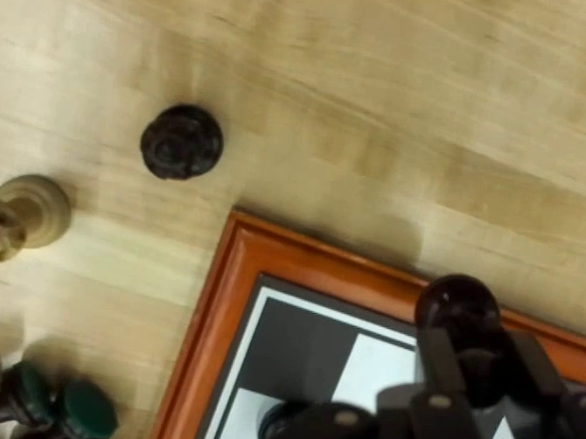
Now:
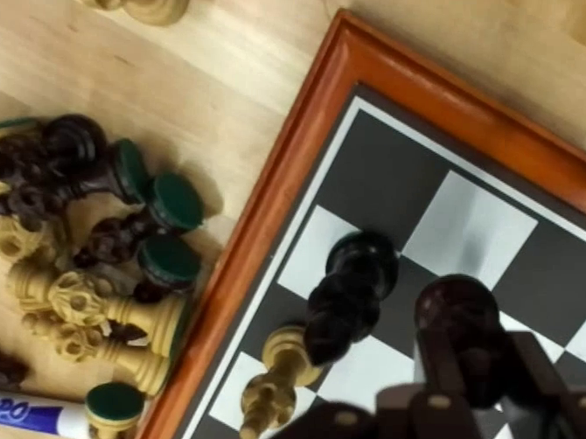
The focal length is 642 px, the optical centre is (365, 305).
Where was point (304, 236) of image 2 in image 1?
[230, 418]
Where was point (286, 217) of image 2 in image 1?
[209, 404]
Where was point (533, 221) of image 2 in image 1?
hidden
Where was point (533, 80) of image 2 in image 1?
[410, 241]
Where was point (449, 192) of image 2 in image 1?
[362, 353]
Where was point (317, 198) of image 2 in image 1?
[239, 381]
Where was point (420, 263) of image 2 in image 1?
hidden
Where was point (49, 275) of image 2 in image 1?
out of view
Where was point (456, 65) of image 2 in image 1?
[342, 238]
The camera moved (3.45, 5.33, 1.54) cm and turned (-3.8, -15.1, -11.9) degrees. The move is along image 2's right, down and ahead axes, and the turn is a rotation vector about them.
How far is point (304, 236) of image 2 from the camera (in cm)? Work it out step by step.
Same point in image 1: (230, 418)
Lens distortion: small
Without the rotation = (230, 418) rotated by (3.8, 15.1, 11.9) degrees = (385, 361)
Shift in y = 361 − 236 = 125 px
Pixels from centre = 361 − 305 = 56 px
Depth = (focal length × move down − pixels from centre × move ahead) / shift = (642 × 5.33 − 56 × 1.54) / 125 = (3421.86 − 86.24) / 125 = 3335.62 / 125 = 26.7 cm
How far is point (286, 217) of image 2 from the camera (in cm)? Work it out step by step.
Same point in image 1: (209, 404)
Lens distortion: small
Without the rotation = (209, 404) rotated by (3.8, 15.1, 11.9) degrees = (369, 343)
Shift in y = 343 − 217 = 126 px
Pixels from centre = 343 − 305 = 38 px
Depth = (focal length × move down − pixels from centre × move ahead) / shift = (642 × 5.33 − 38 × 1.54) / 126 = (3421.86 − 58.52) / 126 = 3363.34 / 126 = 26.7 cm
